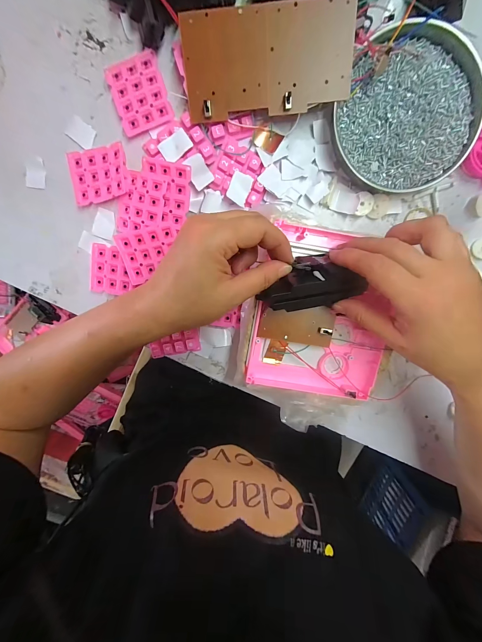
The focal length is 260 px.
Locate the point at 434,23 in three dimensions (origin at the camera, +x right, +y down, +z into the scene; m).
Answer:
(0.165, -0.255, 0.221)

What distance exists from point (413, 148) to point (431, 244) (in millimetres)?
133

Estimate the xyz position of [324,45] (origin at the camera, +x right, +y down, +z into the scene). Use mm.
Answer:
(70, -233, 218)

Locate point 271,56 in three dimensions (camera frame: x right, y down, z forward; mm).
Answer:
(26, -227, 222)

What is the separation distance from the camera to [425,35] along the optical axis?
0.768 ft

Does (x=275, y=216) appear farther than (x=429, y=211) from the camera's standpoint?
No

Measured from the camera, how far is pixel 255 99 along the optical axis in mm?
235

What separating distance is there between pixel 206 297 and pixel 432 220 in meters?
0.177

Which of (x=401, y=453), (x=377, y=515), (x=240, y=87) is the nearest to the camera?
(x=240, y=87)

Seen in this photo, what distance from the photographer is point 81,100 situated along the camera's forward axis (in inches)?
9.92

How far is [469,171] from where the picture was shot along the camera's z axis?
0.864 feet

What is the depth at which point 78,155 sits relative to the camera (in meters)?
0.254

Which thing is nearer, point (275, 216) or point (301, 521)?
point (301, 521)

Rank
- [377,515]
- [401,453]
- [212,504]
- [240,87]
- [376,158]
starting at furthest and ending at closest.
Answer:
[377,515]
[401,453]
[376,158]
[240,87]
[212,504]

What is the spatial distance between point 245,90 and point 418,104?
16.7 centimetres

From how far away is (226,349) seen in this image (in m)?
0.308

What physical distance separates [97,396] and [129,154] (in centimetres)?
64.8

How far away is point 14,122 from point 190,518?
0.399 metres

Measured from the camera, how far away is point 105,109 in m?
0.253

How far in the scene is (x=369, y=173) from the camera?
0.876ft

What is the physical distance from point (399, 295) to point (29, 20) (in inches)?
16.08

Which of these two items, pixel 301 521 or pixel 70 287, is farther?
pixel 70 287

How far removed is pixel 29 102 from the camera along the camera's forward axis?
10.02 inches
